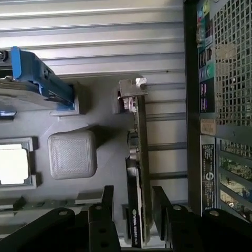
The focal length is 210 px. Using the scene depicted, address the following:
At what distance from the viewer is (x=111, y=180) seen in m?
0.268

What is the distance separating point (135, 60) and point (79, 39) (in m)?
0.078

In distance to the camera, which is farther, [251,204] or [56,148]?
[251,204]

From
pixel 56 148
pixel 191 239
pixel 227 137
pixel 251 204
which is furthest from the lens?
pixel 227 137

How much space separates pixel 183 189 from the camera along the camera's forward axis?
0.914 ft

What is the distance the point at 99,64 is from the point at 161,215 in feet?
0.693

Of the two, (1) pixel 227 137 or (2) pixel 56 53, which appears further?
(2) pixel 56 53

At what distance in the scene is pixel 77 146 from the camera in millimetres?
125

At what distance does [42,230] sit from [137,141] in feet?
0.406

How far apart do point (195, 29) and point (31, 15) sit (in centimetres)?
20.9

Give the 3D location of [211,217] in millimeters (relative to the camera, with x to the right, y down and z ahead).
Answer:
(39, 42, 95)

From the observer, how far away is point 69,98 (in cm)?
20.8

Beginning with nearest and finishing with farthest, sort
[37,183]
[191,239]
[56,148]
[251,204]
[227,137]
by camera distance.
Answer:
[191,239] → [56,148] → [251,204] → [227,137] → [37,183]

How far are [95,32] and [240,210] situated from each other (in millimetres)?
264

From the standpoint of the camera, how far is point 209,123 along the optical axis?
9.17 inches

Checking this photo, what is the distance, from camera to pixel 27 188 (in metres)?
0.249

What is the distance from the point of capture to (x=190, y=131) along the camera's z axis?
260 millimetres

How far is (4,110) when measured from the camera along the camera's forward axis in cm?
23.6

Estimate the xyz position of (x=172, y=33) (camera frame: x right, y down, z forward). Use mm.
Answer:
(60, -120, 271)

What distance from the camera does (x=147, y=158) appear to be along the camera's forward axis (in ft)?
0.894

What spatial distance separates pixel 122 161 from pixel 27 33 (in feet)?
0.680

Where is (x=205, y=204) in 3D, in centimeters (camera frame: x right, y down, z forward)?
(10.1, 10.0, 26.3)

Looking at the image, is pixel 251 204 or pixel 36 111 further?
pixel 36 111
